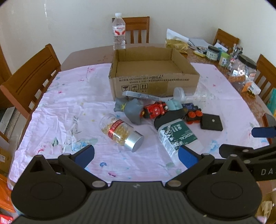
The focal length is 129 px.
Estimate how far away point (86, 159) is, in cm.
11.9
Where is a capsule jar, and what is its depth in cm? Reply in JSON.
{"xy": [120, 132], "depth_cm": 24.7}
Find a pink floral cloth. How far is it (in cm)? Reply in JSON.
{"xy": [65, 107], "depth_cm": 34.8}
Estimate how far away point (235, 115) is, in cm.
32.5
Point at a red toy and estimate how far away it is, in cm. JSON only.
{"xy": [154, 110], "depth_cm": 28.1}
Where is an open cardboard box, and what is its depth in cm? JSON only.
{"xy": [151, 83], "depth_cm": 33.0}
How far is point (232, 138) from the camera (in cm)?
27.2
